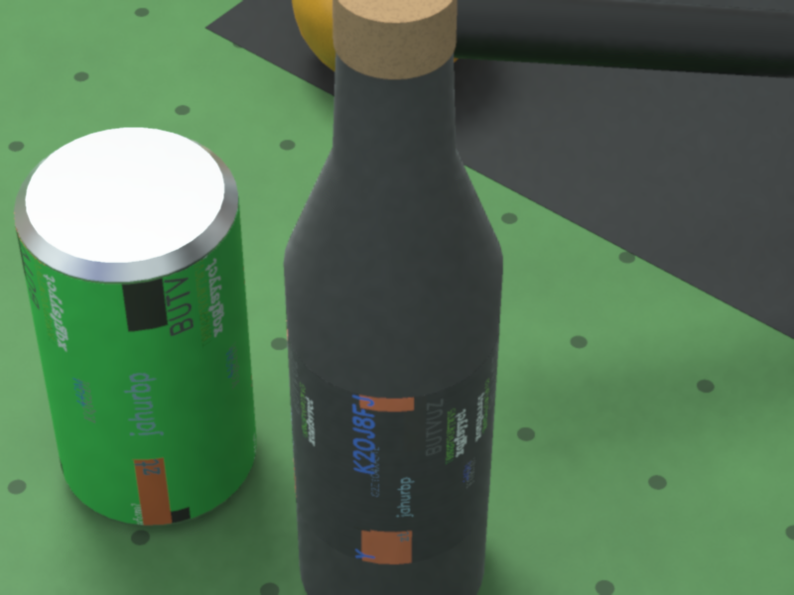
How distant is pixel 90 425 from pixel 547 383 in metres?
0.169

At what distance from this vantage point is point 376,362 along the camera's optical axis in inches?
20.20

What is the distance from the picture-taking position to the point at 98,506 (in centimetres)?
63.1

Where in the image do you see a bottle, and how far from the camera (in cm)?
(393, 322), 50.4 cm

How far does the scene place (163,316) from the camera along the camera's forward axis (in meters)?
0.563

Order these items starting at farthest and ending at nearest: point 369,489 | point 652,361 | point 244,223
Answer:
point 244,223 → point 652,361 → point 369,489

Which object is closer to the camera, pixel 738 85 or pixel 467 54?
pixel 467 54

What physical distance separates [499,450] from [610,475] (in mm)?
39

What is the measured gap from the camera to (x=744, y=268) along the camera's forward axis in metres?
0.721

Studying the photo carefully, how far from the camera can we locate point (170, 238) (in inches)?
21.89

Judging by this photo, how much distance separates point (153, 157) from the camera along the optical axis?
1.903 feet

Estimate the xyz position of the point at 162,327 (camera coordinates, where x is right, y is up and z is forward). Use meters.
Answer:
(-0.069, -0.009, 0.566)

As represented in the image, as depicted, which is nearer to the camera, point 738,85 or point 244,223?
point 244,223

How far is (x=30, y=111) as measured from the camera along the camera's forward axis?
781 mm

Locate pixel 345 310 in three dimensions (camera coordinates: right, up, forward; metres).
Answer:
(-0.013, -0.004, 0.506)

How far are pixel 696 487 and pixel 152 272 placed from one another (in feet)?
0.685

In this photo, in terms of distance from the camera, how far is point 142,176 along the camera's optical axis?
22.61 inches

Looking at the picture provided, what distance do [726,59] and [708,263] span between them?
119 mm
